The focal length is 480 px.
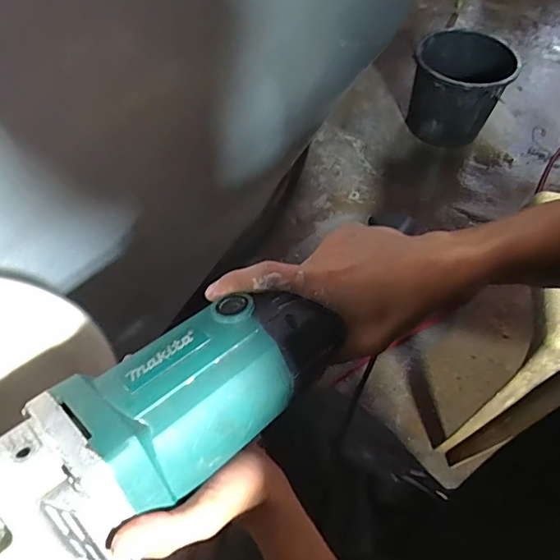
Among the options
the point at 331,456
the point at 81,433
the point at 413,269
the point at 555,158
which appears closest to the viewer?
the point at 81,433

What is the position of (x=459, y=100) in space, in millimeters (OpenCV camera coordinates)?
(463, -463, 1234)

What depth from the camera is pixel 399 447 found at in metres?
0.675

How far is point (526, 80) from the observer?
1.550m

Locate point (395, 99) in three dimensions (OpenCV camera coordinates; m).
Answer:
(0.365, -0.570, 1.511)

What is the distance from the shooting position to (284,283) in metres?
0.311

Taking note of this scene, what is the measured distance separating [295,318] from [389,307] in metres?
0.065

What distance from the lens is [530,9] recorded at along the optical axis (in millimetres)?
1741

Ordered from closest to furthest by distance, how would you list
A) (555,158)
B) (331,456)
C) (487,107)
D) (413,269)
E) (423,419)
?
(413,269)
(331,456)
(423,419)
(487,107)
(555,158)

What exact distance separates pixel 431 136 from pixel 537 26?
0.758 metres

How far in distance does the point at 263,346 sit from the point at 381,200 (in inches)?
42.07

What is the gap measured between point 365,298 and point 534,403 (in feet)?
1.641

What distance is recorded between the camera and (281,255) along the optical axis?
119.9cm

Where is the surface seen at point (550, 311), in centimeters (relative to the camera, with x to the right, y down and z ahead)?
(35.5, 4.1, 62.7)

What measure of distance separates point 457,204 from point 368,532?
1004mm

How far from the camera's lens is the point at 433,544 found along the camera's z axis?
1.705ft

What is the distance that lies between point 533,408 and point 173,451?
60.2 cm

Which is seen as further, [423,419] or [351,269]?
[423,419]

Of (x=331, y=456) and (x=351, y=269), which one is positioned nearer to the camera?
(x=351, y=269)

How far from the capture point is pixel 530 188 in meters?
1.381

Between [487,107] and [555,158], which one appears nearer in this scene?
[487,107]

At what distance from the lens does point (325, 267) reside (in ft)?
1.039

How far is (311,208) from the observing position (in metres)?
1.227
